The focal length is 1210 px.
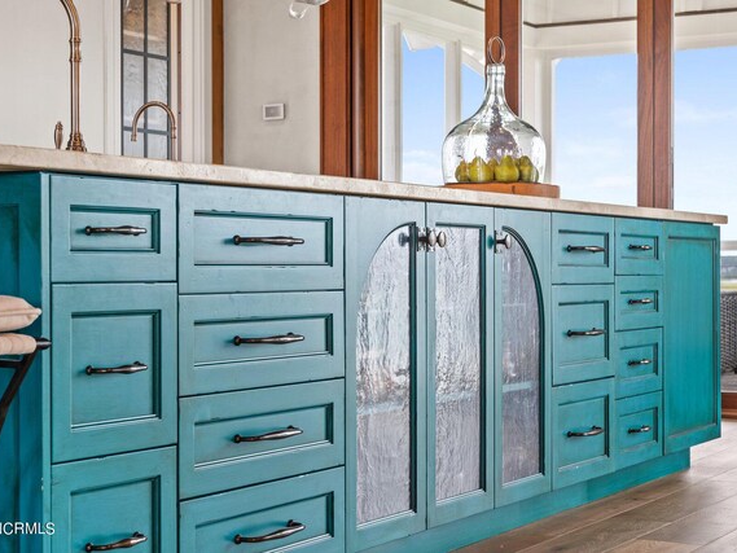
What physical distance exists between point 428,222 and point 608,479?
1232 millimetres

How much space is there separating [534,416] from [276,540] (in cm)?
101

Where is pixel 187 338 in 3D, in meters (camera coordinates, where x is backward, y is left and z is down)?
(-1.93, 0.29, 0.10)

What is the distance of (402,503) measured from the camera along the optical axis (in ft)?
8.08

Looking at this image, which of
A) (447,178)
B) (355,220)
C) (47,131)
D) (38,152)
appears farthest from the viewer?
(47,131)

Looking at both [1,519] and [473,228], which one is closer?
[1,519]

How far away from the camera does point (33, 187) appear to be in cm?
169

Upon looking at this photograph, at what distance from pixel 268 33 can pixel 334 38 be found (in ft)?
1.30

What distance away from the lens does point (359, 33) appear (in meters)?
5.69

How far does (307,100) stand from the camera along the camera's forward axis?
18.9 feet

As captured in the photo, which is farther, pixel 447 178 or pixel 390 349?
pixel 447 178

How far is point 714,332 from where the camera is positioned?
13.2ft

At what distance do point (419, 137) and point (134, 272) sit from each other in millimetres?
3934

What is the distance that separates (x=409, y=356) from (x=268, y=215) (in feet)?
1.81

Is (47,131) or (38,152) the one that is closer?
(38,152)

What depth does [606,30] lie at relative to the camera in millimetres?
5176

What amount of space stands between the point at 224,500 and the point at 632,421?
174 centimetres

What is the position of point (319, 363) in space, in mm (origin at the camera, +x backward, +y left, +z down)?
(-2218, 91, 160)

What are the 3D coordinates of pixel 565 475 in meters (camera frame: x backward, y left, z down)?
(-3.06, -0.50, 0.50)

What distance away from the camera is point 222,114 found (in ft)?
19.6

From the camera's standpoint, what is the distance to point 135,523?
183cm

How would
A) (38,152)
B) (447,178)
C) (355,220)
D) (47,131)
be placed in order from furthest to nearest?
(47,131) → (447,178) → (355,220) → (38,152)

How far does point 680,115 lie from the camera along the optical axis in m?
5.15
